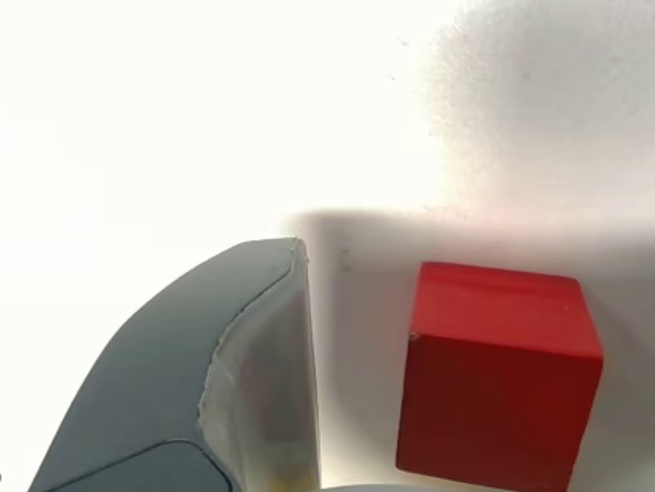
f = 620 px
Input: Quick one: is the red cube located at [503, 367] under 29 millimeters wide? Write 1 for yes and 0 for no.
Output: 0
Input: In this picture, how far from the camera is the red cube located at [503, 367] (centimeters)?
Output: Approximately 13 centimeters.
